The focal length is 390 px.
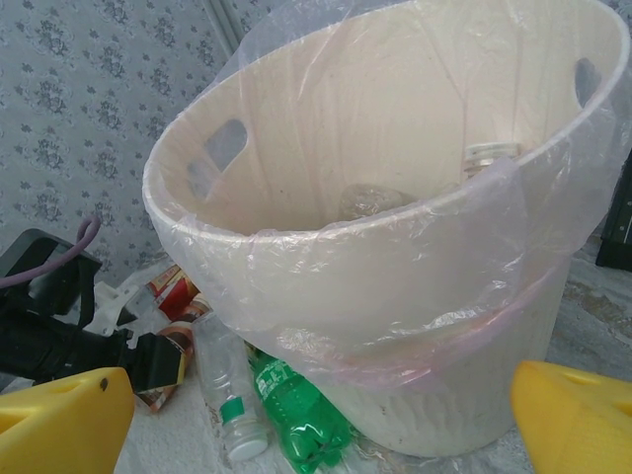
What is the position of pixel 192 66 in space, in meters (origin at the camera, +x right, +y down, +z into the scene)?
(-0.244, -0.333, 0.748)

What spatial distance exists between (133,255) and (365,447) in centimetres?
58.4

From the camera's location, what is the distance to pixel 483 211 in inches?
4.80

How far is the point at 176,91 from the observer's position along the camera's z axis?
2.416ft

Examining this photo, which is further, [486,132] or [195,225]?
[486,132]

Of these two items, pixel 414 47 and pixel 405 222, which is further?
pixel 414 47

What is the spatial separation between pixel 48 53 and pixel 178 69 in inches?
8.34

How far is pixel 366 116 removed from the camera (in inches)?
14.33

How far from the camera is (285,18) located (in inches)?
12.54

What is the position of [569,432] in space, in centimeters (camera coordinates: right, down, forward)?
(4.9, 3.8, 7.4)

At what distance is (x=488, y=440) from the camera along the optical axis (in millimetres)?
319

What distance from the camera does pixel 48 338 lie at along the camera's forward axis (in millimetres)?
345

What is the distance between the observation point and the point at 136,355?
1.368 feet

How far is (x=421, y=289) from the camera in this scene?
139 millimetres

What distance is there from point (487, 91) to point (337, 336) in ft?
0.799

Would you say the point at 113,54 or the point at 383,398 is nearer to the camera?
the point at 383,398

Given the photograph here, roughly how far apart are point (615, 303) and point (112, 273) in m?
0.768

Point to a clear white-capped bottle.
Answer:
(228, 405)
